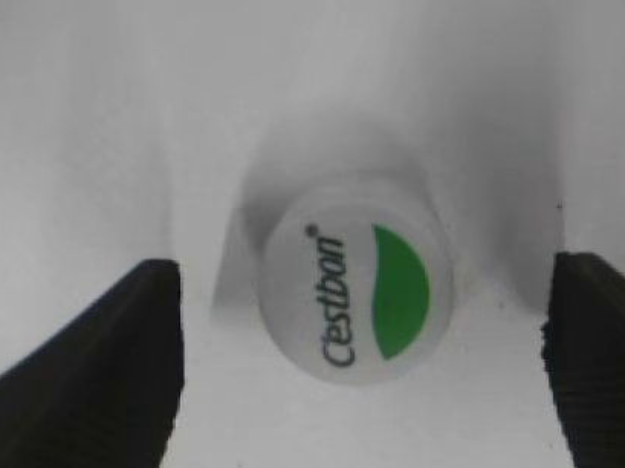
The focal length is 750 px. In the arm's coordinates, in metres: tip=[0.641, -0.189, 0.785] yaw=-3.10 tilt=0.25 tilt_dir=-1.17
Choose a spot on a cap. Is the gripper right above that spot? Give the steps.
Cap: at (358, 295)
Spot straight below the gripper: (367, 312)
Error right in the picture ≈ 0.000 m
Error up in the picture ≈ 0.008 m
Picture right, in the arm's axes = (cos(yaw), sin(yaw)) = (cos(-3.10), sin(-3.10)) = (-0.999, -0.042)
Picture up, in the arm's axes = (-sin(yaw), cos(yaw)) = (0.042, -0.999)
Move = error right × picture right + error up × picture up = 0.000 × (-0.999, -0.042) + 0.008 × (0.042, -0.999) = (0.000, -0.008) m
New position = tip + move = (0.641, -0.189) + (0.000, -0.008) = (0.641, -0.197) m
Distance to move = √(0.000² + (-0.008)²) = 0.008 m
Lined up (within 0.02 m)? 0.008 < 0.02, so yes
